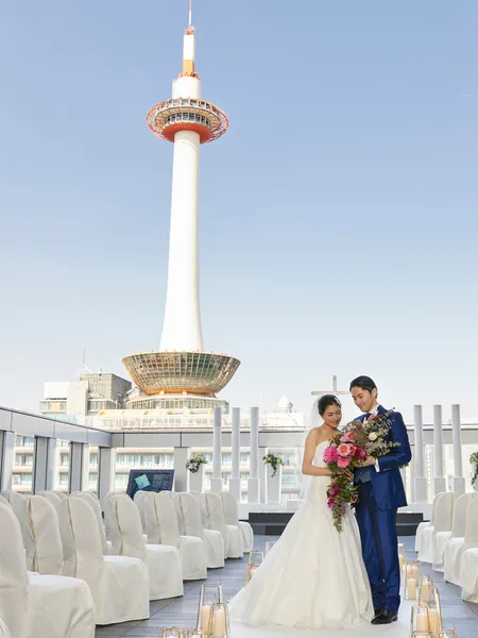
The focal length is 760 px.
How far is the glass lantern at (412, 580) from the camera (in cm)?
606.2
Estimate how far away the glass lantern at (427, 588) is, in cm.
367.4
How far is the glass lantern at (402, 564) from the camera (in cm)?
675.2
